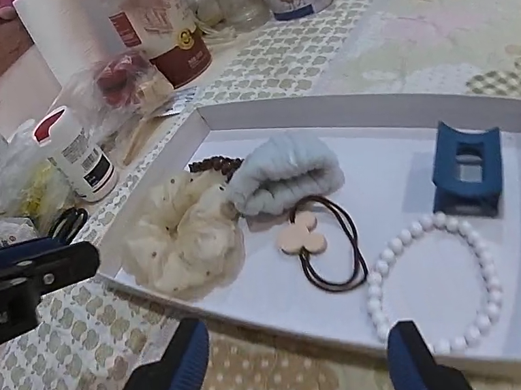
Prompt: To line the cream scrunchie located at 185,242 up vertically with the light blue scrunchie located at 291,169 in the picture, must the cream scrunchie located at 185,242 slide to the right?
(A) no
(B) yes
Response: B

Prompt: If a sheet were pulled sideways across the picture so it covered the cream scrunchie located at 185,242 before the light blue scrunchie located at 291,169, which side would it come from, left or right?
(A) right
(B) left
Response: B

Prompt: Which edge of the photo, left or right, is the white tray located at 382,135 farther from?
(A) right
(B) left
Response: B

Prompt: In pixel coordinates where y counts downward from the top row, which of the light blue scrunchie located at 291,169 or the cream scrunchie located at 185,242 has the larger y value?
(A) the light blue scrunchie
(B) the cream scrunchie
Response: B

